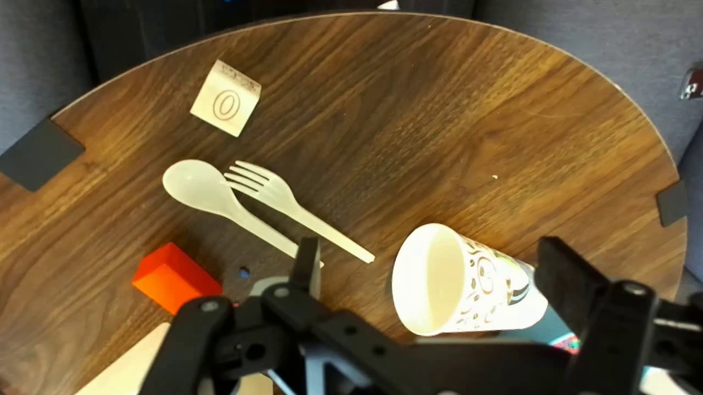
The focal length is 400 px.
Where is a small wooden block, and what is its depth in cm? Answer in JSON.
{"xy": [226, 104], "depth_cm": 24.1}
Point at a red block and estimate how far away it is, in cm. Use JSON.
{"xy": [176, 279], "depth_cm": 28.5}
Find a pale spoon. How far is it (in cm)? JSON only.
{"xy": [193, 185], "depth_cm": 28.6}
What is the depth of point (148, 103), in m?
0.260
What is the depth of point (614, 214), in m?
0.404
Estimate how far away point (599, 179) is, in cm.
37.7
